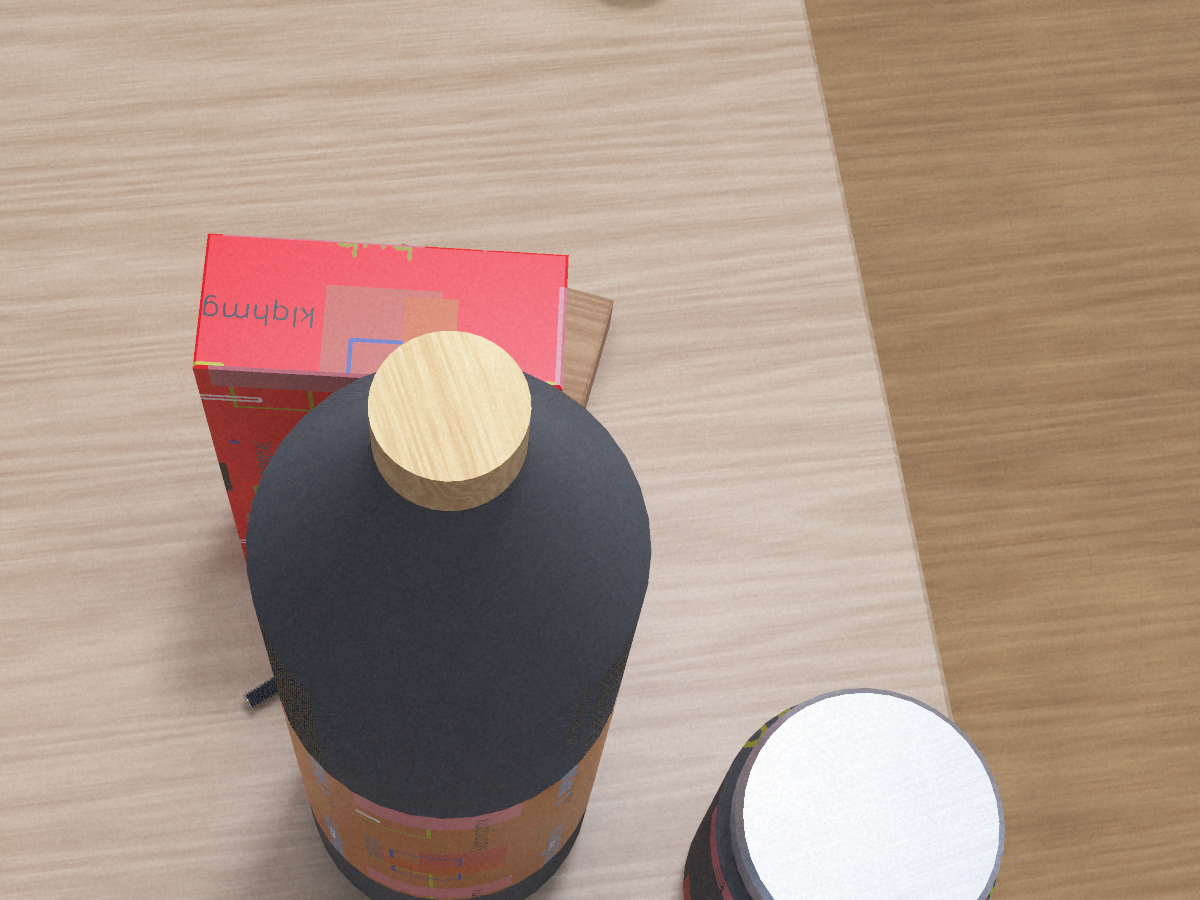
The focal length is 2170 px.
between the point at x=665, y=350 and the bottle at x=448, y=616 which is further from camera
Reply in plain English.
The point at x=665, y=350 is further.

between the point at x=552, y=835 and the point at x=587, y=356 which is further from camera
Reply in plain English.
The point at x=587, y=356 is further.

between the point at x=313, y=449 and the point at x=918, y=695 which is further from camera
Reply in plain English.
The point at x=918, y=695 is further.

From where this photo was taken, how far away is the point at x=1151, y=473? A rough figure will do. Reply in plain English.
About 1.47 meters from the camera.

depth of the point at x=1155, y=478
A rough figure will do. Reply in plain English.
About 1.47 meters.

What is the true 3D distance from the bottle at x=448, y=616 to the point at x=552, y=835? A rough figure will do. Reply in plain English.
That's roughly 0.19 meters.

